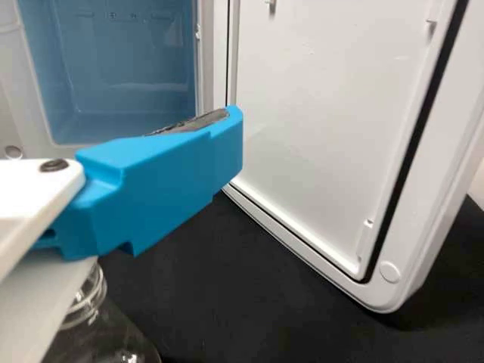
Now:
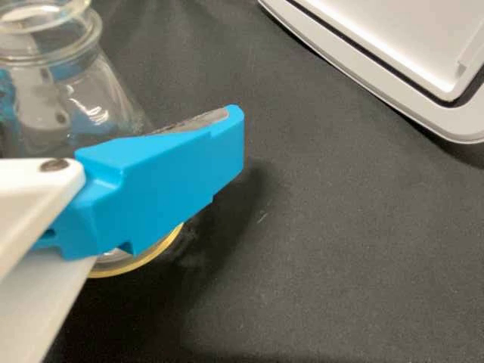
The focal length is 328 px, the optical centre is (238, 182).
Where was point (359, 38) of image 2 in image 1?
[293, 227]
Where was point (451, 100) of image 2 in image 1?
[359, 280]
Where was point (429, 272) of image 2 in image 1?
out of view
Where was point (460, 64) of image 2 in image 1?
[358, 256]
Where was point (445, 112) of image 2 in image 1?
[359, 288]
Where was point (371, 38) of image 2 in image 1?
[301, 228]
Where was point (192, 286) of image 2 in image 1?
out of view
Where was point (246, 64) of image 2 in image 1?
[213, 246]
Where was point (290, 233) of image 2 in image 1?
out of view
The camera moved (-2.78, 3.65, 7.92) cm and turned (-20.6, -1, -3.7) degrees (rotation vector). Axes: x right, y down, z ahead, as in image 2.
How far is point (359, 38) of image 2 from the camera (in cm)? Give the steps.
Same point in image 1: (293, 227)
Lens distortion: small
Without the rotation = (293, 227) rotated by (20.6, 1, 3.7) degrees = (301, 111)
Shift in y = 111 − 38 = 73 px
Pixels from centre = 111 − 182 = -71 px
Depth = (focal length × move down − pixels from centre × move ahead) ÷ shift = (328 × 3.65 − (-71) × 7.92) ÷ 73 = (1197.2 − (-562.32)) ÷ 73 = 1759.52 ÷ 73 = 24.1 cm
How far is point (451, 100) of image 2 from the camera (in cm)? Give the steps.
Same point in image 1: (359, 280)
Lens distortion: small
Without the rotation = (359, 280) rotated by (20.6, 1, 3.7) degrees = (358, 167)
Shift in x = 358 − 451 = -93 px
Pixels from centre = 358 − 238 = 120 px
Depth = (focal length × move right − pixels from centre × move ahead) ÷ shift = (328 × (-2.78) − 120 × 7.92) ÷ (-93) = (-911.84 − 950.4) ÷ (-93) = -1862.24 ÷ (-93) = 20.0 cm
